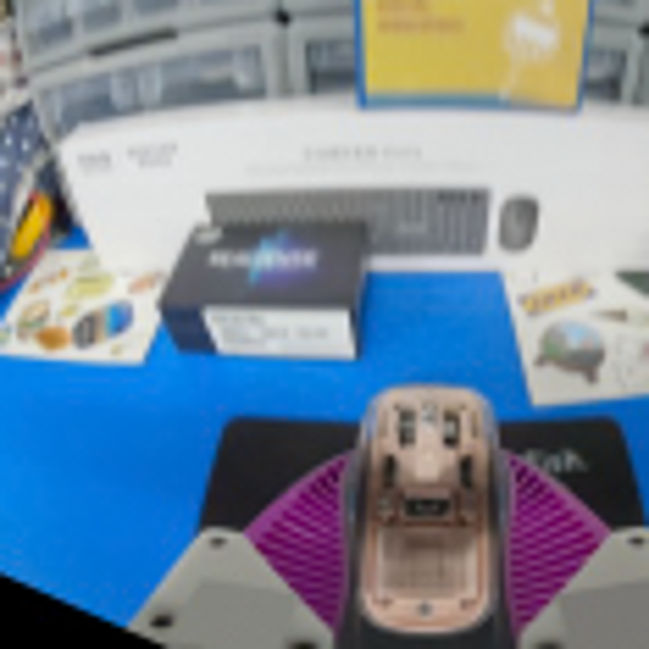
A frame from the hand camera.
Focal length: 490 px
Question: How far away from the viewer does the surface at [612, 246] sit in centimetres?
Answer: Approx. 35.0 centimetres

Question: Based on this photo, what's the distance between the surface at [180, 335] and the surface at [141, 41] in centimetres?
Answer: Approx. 25.6 centimetres

Question: Is it the surface at [529, 568] or the surface at [141, 41] that's closer to the camera?
Answer: The surface at [529, 568]

Question: What is the distance between the surface at [263, 146] and the surface at [612, 246], measured point to point in centimetres?
Answer: Approx. 29.4 centimetres

Question: Find the distance between the surface at [180, 335] and the camera. [centimetres]
Answer: Approx. 35.8 centimetres

Question: Depth of the surface at [263, 146] from the viewer in centimetres?
Answer: Approx. 33.7 centimetres

Question: what depth is the surface at [296, 535] at
[centimetres]
Answer: Approx. 11.3 centimetres

